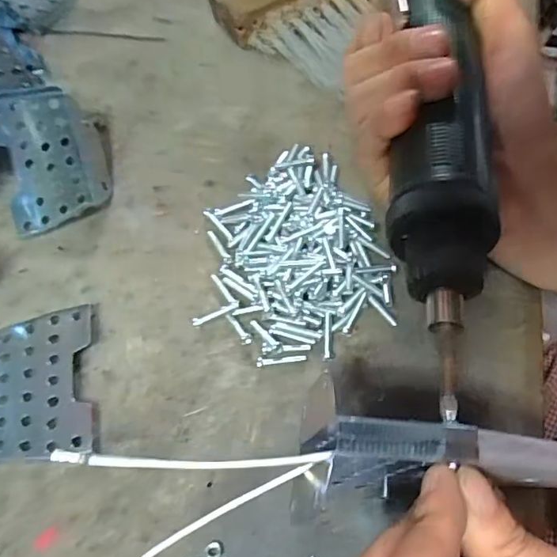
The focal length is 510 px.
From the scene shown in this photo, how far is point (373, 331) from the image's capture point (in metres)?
0.24

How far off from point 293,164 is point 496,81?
112 millimetres

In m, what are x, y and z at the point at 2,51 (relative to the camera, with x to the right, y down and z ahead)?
(-0.149, -0.125, 0.341)

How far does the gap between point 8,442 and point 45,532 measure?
41mm

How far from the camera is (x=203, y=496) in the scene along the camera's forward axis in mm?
214

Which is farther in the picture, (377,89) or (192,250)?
(192,250)

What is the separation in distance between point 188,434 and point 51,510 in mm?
60

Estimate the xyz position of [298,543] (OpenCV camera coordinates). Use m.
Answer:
(0.009, 0.109, 0.200)

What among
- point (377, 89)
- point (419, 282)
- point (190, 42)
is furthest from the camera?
point (190, 42)

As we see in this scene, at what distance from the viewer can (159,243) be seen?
0.930ft

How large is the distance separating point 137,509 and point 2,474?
60mm

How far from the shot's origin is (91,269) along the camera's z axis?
0.916ft

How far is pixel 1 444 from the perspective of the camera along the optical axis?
0.23 meters

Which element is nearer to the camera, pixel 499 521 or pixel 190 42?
pixel 499 521

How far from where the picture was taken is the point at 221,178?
302mm

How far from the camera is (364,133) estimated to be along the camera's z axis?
0.688 ft

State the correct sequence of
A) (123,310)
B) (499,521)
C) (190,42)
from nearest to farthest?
(499,521) < (123,310) < (190,42)

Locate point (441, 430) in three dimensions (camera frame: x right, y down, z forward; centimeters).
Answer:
(5.0, 4.7, 14.6)

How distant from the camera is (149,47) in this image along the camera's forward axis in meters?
0.36

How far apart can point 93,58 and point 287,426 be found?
0.872 ft

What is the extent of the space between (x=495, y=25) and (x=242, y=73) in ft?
0.56

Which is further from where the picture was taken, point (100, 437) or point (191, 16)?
point (191, 16)

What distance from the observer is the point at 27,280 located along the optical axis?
11.07 inches
